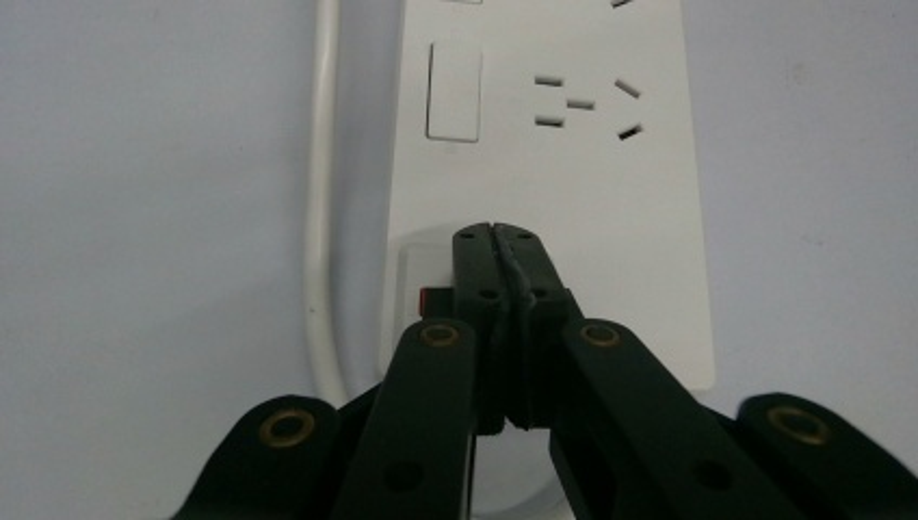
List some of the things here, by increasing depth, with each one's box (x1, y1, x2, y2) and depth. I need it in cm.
1. white power cable: [303, 0, 346, 407]; 12.5 cm
2. white power strip: [381, 0, 714, 390]; 13.0 cm

